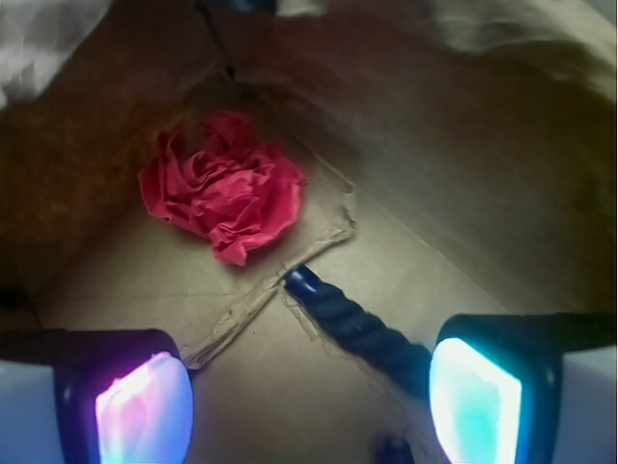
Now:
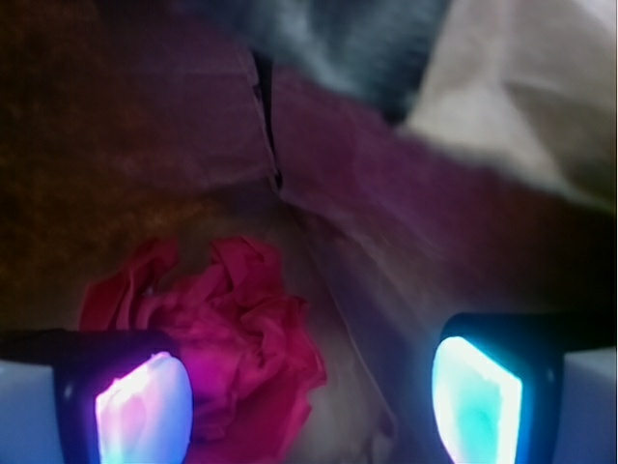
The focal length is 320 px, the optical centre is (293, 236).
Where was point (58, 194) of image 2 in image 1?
[83, 133]
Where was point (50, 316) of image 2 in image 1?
[110, 228]
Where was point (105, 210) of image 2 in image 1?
[118, 136]
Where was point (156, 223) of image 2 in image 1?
[155, 137]
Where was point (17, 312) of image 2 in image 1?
[84, 236]
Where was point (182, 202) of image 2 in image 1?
[168, 113]
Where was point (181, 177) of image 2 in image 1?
[163, 89]
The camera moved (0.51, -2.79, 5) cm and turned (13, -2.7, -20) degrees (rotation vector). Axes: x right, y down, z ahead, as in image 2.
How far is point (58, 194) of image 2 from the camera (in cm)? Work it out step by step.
Same point in image 1: (83, 133)
Lens distortion: too large to triangulate
Depth ≈ 9.6 cm
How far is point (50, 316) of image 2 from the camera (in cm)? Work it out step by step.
Same point in image 1: (110, 228)
Lens distortion: too large to triangulate
Depth ≈ 11.0 cm
